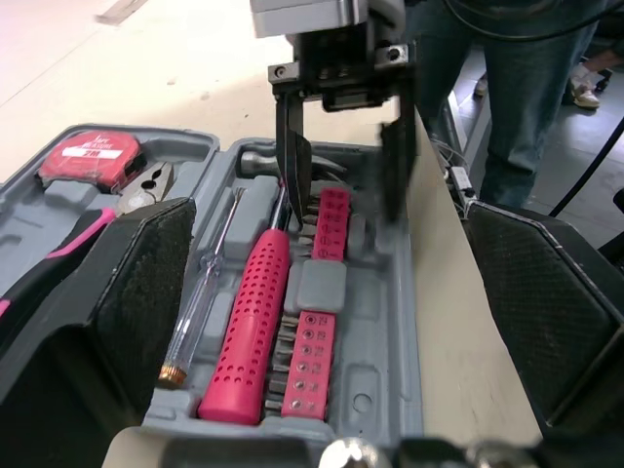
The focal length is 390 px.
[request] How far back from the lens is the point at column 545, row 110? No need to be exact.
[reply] 0.79 meters
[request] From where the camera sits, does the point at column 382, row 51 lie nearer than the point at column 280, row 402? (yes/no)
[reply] no
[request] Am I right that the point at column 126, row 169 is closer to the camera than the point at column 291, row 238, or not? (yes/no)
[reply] no
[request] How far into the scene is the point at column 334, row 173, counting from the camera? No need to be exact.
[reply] 0.24 meters
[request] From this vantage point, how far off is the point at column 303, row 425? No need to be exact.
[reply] 0.14 meters
